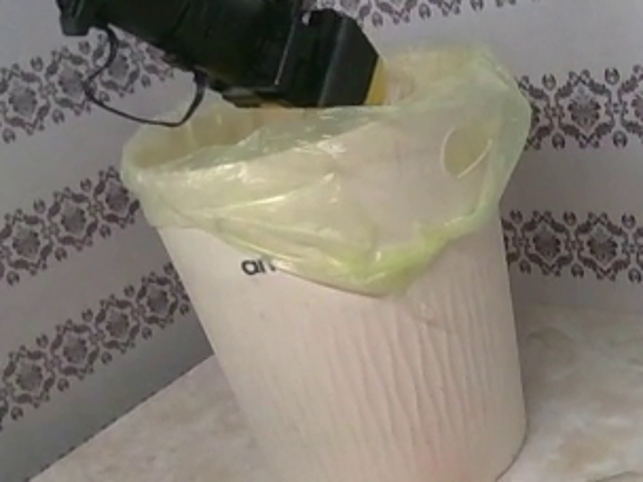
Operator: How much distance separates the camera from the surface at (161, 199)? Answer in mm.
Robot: Approximately 523 mm.
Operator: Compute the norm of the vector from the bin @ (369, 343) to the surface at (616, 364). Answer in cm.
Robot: Approximately 30.2 cm.
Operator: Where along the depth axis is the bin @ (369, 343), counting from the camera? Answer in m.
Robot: It's 0.529 m away.
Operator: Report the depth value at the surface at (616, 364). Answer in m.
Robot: That's 0.722 m.
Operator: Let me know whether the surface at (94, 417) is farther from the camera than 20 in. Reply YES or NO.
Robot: YES
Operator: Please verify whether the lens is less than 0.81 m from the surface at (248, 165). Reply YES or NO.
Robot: YES
